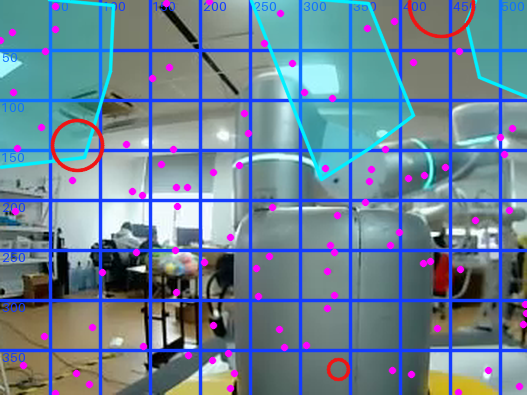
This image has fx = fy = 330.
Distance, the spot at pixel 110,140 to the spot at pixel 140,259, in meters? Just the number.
1.99
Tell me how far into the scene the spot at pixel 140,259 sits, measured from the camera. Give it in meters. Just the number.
4.83
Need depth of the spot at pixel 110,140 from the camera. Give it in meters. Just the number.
5.07
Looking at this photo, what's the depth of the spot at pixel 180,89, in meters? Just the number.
3.65
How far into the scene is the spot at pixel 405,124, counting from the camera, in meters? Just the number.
3.97
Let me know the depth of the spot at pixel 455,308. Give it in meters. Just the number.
3.77
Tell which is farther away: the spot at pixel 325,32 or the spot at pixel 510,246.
spot at pixel 325,32
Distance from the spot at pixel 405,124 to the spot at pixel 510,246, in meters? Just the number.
2.67
